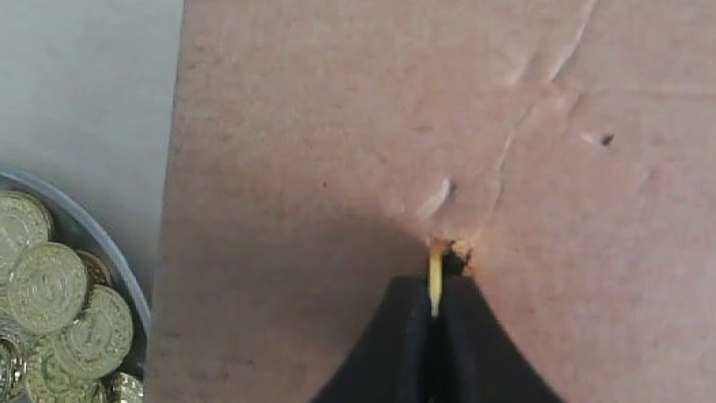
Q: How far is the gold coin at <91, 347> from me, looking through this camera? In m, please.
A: Around 0.255 m.
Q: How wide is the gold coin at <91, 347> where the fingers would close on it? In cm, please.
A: Just about 3.2 cm.
